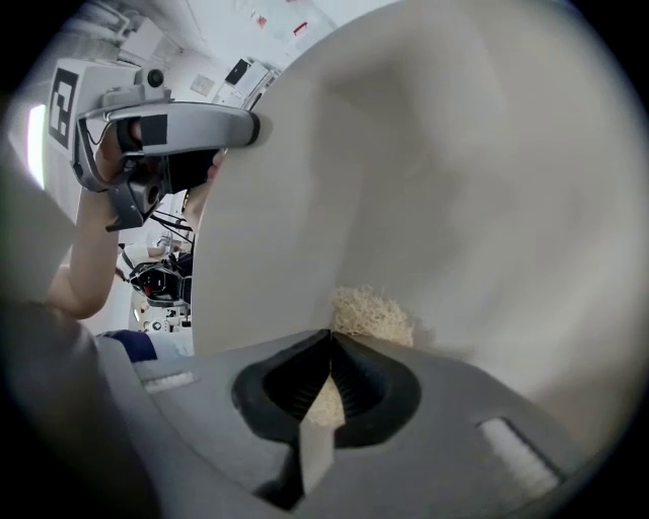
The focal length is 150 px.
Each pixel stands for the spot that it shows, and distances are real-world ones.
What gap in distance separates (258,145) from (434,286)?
6.17 inches

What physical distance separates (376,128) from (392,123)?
0.013 m

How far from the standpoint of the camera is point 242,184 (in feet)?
0.337

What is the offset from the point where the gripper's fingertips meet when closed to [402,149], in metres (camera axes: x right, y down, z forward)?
(0.063, -0.131, -0.012)

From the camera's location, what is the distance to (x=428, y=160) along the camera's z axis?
8.7cm

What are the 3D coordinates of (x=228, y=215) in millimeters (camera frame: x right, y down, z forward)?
(-75, -30, 105)

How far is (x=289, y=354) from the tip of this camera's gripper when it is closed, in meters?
0.039

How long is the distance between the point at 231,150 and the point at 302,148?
54 millimetres

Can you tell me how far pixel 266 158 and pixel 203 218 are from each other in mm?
67

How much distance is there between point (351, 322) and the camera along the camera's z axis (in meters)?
0.113

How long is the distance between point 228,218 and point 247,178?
3.4cm

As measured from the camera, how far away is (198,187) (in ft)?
0.399

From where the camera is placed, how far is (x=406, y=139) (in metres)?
0.091

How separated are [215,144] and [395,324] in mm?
180

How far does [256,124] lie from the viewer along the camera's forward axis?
0.082 metres

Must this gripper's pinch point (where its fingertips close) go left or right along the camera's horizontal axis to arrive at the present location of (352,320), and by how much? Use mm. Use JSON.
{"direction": "right", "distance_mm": 27}

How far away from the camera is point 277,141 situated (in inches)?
3.85

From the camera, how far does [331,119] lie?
0.095 m

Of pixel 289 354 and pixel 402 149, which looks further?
pixel 402 149

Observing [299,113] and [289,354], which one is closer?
[289,354]

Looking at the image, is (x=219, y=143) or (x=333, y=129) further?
(x=333, y=129)

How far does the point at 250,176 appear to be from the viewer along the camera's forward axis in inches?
4.03

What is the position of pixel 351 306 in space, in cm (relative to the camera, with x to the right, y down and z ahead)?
(1.9, 4.0, 11.5)

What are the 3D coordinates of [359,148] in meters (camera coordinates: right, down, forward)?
(0.026, -0.082, 0.104)
